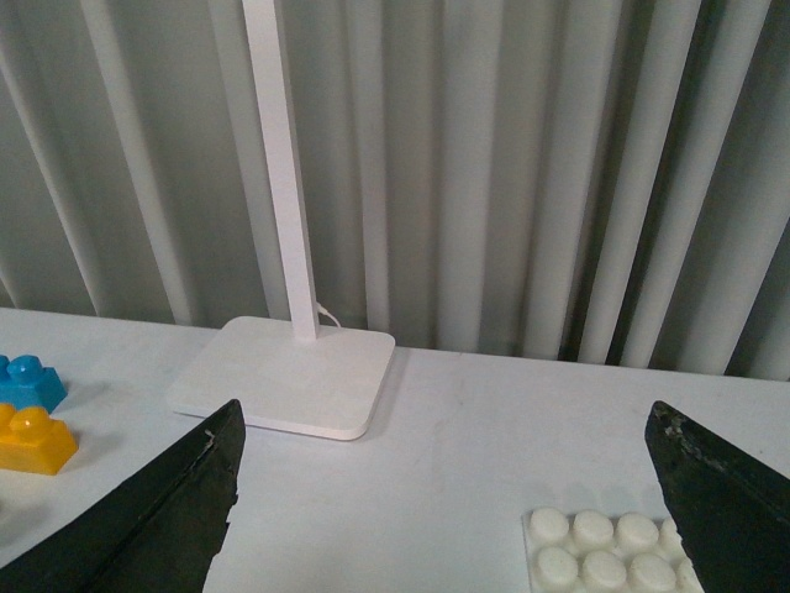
gap between jaw tips and the block at (37, 444)? Reply in plain English.
The distance separating the block at (37, 444) from the fingertips is 0.435m.
